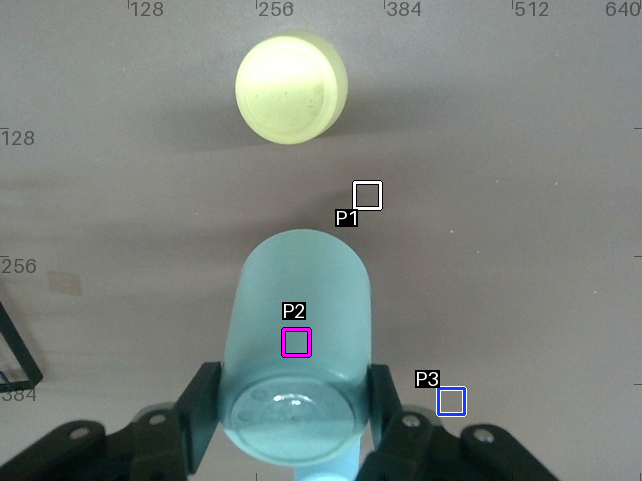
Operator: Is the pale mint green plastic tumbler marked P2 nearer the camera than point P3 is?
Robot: yes
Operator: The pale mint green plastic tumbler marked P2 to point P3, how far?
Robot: Estimated: 0.338m.
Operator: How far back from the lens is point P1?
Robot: About 0.322m.
